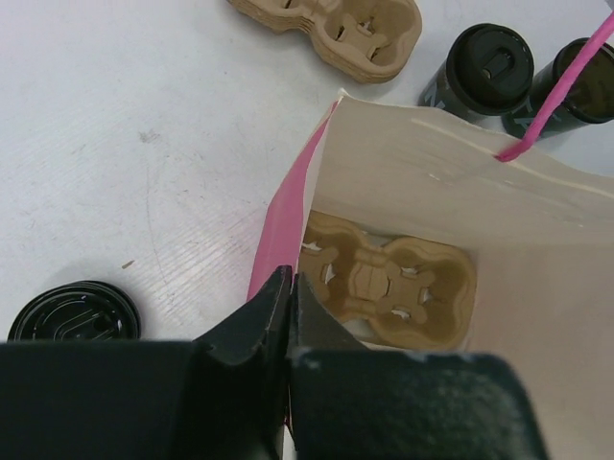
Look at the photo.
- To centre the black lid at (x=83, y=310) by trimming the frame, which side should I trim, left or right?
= right
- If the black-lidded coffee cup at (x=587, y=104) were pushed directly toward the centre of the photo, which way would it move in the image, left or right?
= left
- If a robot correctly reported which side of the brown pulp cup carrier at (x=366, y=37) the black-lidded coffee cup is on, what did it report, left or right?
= right
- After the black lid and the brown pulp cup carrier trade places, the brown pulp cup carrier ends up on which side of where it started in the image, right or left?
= left
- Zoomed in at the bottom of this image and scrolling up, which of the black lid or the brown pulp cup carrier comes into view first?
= the black lid
